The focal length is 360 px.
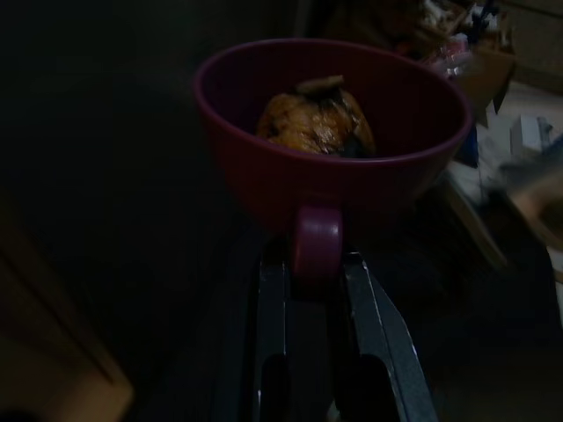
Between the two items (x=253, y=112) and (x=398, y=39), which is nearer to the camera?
(x=253, y=112)

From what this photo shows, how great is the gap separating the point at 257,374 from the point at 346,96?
0.12 metres

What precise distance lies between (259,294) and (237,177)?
0.133 feet

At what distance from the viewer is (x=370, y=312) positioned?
76 mm

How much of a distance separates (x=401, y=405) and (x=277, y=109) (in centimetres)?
11.4

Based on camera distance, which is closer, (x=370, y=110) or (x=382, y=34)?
(x=370, y=110)

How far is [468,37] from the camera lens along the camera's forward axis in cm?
105.0

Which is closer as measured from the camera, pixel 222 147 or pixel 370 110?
pixel 222 147

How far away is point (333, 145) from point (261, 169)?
1.93 inches

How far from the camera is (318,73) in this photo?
164 mm

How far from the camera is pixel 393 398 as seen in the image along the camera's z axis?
0.204ft

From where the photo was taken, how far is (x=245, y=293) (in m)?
0.08

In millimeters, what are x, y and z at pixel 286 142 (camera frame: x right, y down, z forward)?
(1, -24, 133)

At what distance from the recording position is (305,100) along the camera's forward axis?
0.477 feet

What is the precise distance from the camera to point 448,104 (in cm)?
13.0

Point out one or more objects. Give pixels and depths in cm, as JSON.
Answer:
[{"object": "bowl", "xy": [265, 168], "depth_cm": 9.5}]

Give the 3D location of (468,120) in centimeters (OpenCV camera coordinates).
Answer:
(5.5, -2.7, 10.8)

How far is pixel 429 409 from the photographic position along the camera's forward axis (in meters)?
0.06
